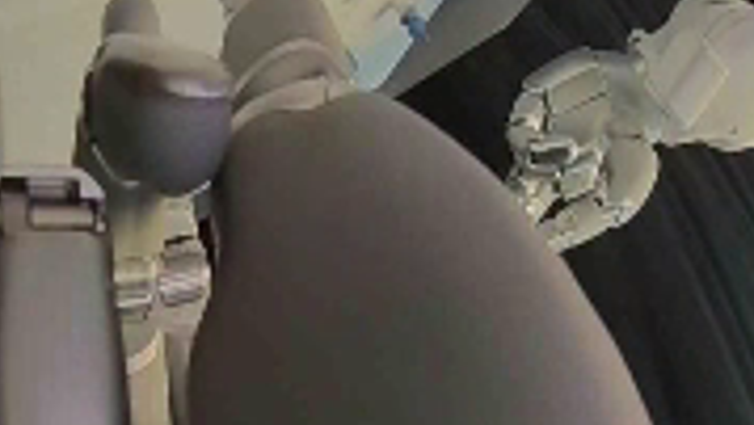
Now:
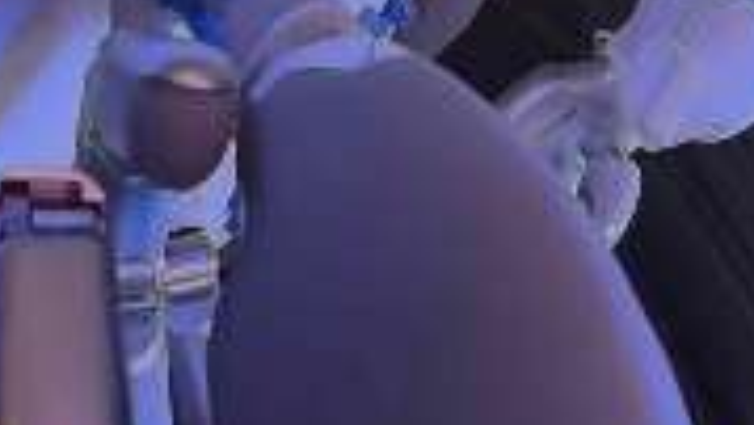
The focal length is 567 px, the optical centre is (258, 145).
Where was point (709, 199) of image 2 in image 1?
[713, 263]
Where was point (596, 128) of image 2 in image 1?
[622, 113]
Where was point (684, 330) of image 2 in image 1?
[671, 377]
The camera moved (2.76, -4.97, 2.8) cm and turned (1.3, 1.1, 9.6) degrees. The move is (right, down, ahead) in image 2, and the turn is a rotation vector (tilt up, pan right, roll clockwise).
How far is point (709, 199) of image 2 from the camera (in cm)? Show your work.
Same point in image 1: (713, 263)
Lens distortion: too large to triangulate
Depth by eye ~ 141.9 cm
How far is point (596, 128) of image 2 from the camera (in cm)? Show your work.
Same point in image 1: (622, 113)
Lens distortion: too large to triangulate
Depth by eye ~ 35.9 cm
